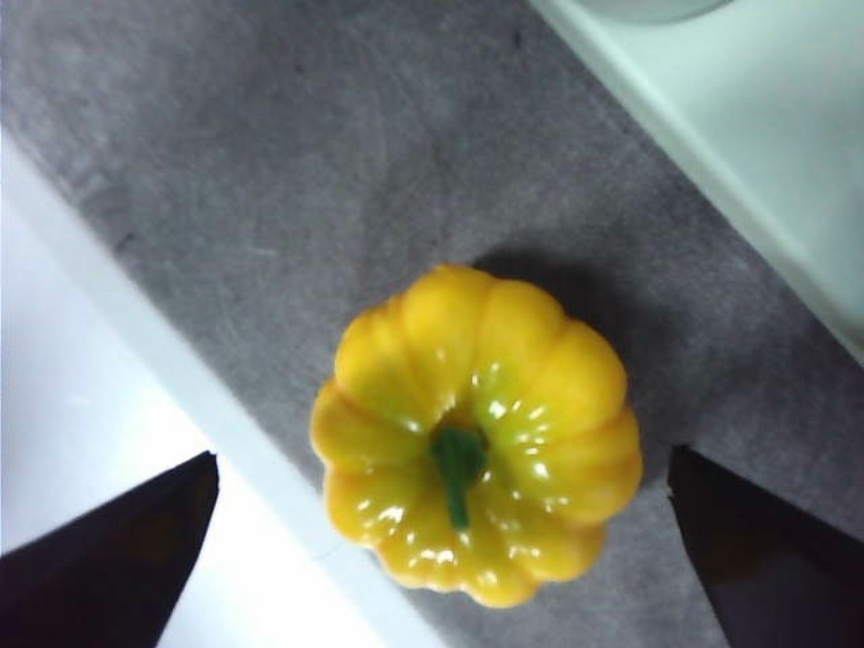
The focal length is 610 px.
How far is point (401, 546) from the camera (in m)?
0.13
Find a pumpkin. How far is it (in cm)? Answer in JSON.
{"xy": [473, 432], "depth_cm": 13.4}
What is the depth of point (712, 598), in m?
0.11
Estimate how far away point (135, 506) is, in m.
0.10
